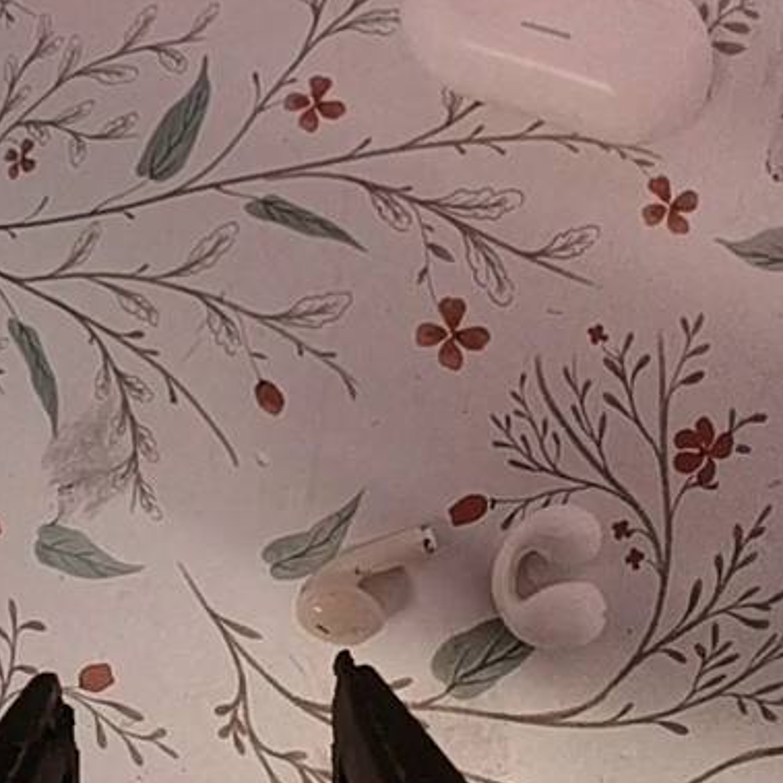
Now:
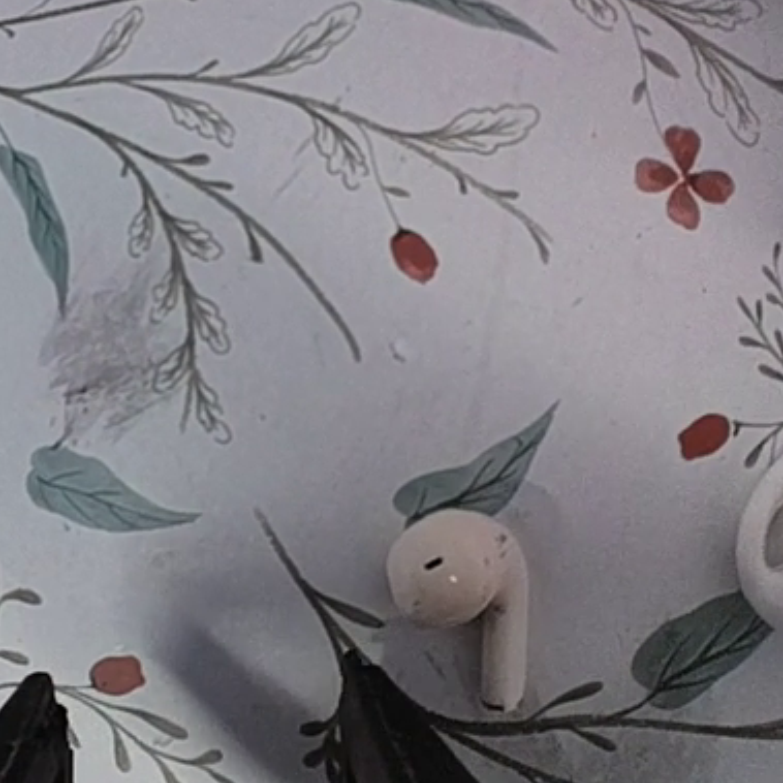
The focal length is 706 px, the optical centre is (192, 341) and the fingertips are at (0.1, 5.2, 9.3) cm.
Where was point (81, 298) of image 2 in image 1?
[67, 426]
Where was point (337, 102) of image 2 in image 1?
[222, 295]
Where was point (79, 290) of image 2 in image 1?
[65, 420]
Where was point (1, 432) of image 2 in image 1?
[17, 514]
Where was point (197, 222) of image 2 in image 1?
[137, 376]
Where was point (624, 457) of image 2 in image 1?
[411, 525]
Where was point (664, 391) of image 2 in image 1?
[438, 480]
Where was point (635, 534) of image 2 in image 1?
[422, 576]
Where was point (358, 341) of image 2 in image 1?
[236, 453]
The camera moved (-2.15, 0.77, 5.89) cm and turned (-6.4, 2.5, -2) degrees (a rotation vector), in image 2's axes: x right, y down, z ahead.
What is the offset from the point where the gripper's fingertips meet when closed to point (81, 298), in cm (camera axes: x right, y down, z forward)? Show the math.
In image 1: (67, 426)
Lens distortion: small
Without the rotation = (67, 426) rotated by (6.4, -2.5, 2) degrees = (34, 342)
Disparity in x = 34 - 81 = -47 px
Pixels from centre = 34 - 192 = -158 px
Depth = (focal length × move right - pixels from centre × move ahead) / disparity = (706 × (-2.15) - (-158) × 5.89) / (-47) = (-1517.9 - (-930.62)) / (-47) = -587.28 / (-47) = 12.5 cm
Right of the camera = (x - centre x) × depth / focal length = (81 - 192) × 12.5 / 706 = -2.0 cm
Down from the camera = (y - centre y) × depth / focal length = (298 - 341) × 12.5 / 706 = -0.8 cm
Offset = (right, down, depth) - fingertips = (-2.0, -0.8, 12.5) - (0.1, 5.2, 9.3) = (-2.1, -6.0, 3.2) cm
Is that point where the fingertips would close? no
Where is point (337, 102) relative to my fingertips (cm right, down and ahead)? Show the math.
In image 1: (222, 295)
Lens distortion: small
Without the rotation = (222, 295) rotated by (6.4, -2.5, 2) degrees = (194, 216)
Disparity in x = 194 - 337 = -143 px
Pixels from centre = 194 - 192 = 2 px
Depth = (focal length × move right - pixels from centre × move ahead) / disparity = (706 × (-2.15) - 2 × 5.89) / (-143) = (-1517.9 - 11.78) / (-143) = -1529.68 / (-143) = 10.7 cm
Right of the camera ≈ 2.3 cm
Down from the camera ≈ -3.8 cm
Offset = (right, down, depth) - fingertips = (2.3, -3.8, 10.7) - (0.1, 5.2, 9.3) = (2.2, -9.0, 1.4) cm
Is that point where the fingertips would close? no
